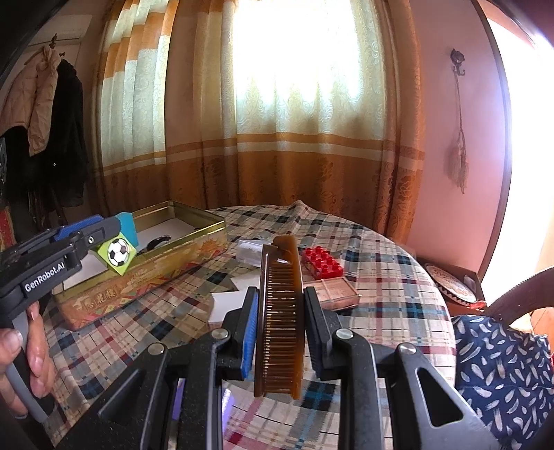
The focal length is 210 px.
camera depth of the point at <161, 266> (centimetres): 24.1
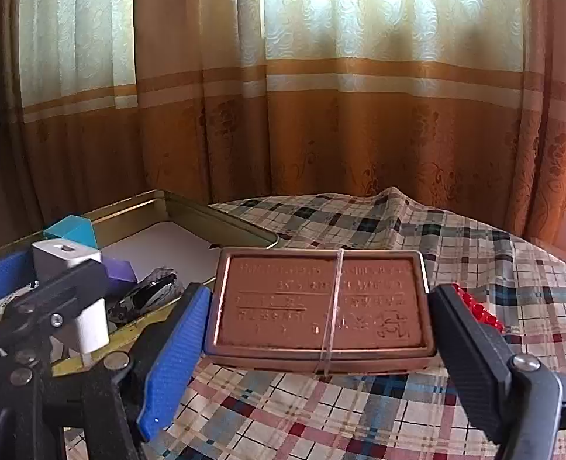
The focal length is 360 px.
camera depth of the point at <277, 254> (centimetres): 12.7
